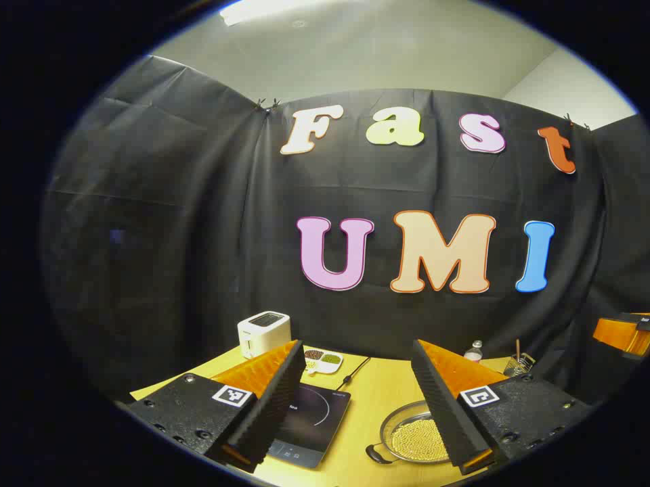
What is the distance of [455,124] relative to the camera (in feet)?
1.92

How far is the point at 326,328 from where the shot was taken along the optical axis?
31.45 inches

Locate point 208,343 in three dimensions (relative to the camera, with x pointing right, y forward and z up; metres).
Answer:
(-0.554, 0.787, -0.505)

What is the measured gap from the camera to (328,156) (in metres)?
0.79

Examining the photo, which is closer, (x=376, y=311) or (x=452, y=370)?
(x=452, y=370)

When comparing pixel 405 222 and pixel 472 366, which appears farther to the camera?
pixel 405 222

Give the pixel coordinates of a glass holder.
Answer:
(518,364)

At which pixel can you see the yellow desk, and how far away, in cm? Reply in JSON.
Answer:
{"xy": [379, 406], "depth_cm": 42.9}

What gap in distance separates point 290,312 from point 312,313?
0.332 ft

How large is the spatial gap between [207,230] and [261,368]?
852mm

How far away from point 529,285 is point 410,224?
51.3cm

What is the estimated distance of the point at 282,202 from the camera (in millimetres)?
878

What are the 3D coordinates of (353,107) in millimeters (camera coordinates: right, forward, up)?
(92, 750, 660)

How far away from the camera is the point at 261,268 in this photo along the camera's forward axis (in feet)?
2.98

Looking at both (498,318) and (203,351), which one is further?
(203,351)

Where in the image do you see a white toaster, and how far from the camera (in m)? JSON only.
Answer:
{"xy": [263, 332], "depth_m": 0.637}

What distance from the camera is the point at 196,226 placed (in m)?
0.77

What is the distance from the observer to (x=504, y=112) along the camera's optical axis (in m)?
0.47

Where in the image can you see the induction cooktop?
(315,423)

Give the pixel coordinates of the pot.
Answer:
[409, 436]

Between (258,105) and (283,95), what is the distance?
0.16m

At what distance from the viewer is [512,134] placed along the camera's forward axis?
47.4 centimetres
